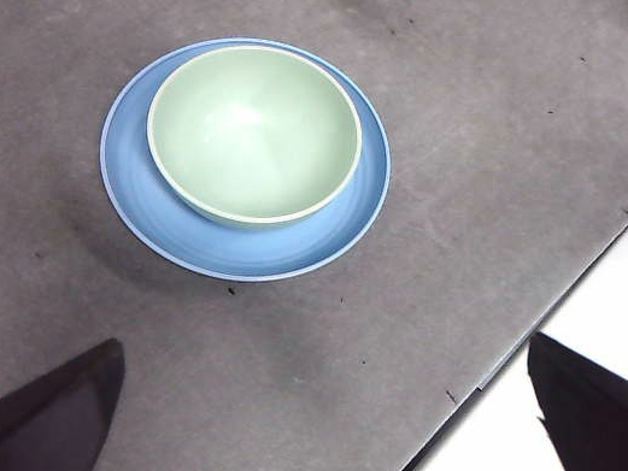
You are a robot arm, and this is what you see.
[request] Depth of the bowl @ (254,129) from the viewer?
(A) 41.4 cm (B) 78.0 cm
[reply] (A) 41.4 cm
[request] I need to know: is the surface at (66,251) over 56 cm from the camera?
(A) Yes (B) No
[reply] (B) No
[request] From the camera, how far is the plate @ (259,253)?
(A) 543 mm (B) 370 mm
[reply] (B) 370 mm
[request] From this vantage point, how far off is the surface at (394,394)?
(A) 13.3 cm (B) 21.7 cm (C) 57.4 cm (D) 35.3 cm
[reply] (D) 35.3 cm
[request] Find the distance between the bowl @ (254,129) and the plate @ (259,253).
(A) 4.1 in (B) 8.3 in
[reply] (A) 4.1 in
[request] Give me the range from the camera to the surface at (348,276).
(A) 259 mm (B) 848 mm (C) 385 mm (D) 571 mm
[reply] (C) 385 mm
